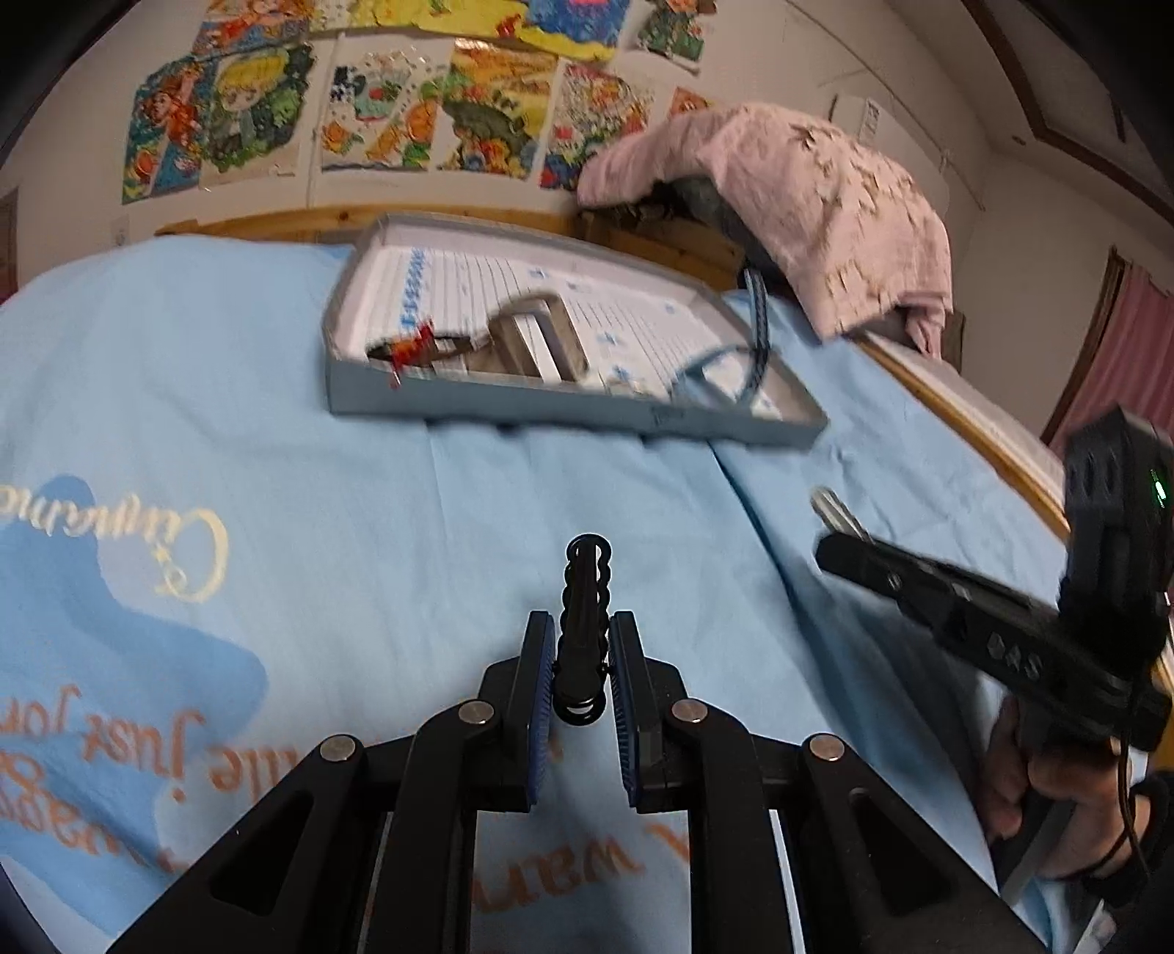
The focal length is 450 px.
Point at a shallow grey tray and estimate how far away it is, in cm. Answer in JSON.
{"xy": [558, 403], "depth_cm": 23.0}
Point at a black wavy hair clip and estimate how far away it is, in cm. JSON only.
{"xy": [584, 588], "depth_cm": 12.3}
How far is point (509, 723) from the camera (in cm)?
7.6
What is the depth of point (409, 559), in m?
0.16
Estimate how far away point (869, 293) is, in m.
0.43
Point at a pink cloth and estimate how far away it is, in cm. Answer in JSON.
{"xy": [808, 205], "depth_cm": 43.5}
